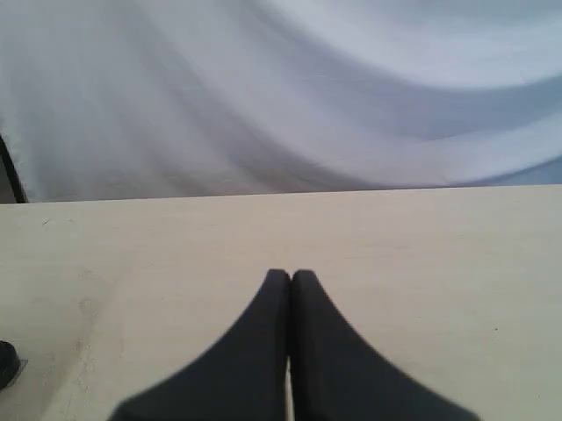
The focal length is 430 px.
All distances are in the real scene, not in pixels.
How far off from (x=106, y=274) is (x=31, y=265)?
106 mm

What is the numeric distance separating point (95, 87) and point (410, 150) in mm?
598

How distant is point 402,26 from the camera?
698 millimetres

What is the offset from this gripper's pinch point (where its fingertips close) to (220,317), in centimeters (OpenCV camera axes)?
(-6.1, 9.1, 31.7)

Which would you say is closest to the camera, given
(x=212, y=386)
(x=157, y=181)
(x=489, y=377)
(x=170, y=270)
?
(x=212, y=386)

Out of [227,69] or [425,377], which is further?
[227,69]

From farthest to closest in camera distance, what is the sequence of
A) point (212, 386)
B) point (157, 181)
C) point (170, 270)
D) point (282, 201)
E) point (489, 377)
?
point (157, 181) → point (282, 201) → point (170, 270) → point (489, 377) → point (212, 386)

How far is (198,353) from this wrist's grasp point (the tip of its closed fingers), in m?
0.305

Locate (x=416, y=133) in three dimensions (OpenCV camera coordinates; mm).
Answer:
(252, -110, 800)

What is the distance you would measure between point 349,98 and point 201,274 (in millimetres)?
428

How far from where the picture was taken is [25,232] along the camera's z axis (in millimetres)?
618

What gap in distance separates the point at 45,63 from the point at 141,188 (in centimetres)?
28.8

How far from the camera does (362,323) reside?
42.2cm

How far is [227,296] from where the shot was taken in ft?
1.534

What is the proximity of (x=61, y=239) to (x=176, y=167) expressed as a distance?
318 mm

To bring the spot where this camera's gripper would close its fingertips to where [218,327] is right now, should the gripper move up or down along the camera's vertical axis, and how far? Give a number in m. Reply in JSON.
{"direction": "down", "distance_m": 0.098}

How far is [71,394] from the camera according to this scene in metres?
0.361

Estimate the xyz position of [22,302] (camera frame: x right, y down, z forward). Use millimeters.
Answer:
(-280, 118, 475)

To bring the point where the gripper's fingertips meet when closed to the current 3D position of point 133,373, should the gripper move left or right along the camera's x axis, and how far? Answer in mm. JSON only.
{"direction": "left", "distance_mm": 128}

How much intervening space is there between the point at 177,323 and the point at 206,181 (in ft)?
1.583

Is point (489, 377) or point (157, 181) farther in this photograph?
point (157, 181)

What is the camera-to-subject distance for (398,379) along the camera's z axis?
67 mm

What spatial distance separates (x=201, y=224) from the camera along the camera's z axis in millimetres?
617

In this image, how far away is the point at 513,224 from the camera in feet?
1.911

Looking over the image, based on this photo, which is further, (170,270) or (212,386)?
(170,270)

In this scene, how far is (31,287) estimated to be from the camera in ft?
1.637

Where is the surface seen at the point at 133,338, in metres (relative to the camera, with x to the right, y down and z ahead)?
(-0.139, 0.139, 0.416)
